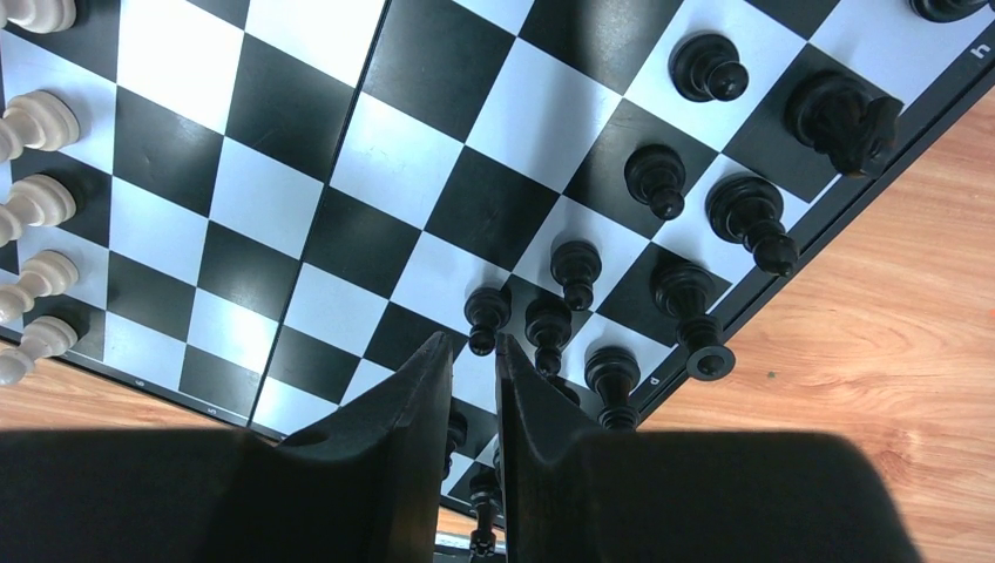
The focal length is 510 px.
What does the small black pawn at (488, 304) measure across (meters)? Leave out the unit. 0.013
The small black pawn at (488, 304) — how long is it (meters)? Leave out the unit. 0.022
I need the actual distance from the board at (343, 161) to the small black pawn at (488, 304), not the on-screen one. Give it in meters. Leave out the unit. 0.064
